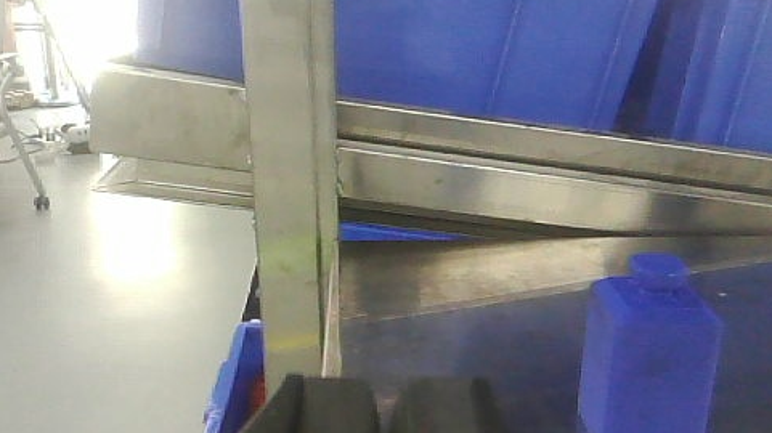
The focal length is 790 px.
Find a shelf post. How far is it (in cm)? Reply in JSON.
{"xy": [288, 137], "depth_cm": 56.7}
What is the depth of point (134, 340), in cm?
197.5
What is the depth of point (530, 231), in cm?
62.3
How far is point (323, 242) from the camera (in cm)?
59.5
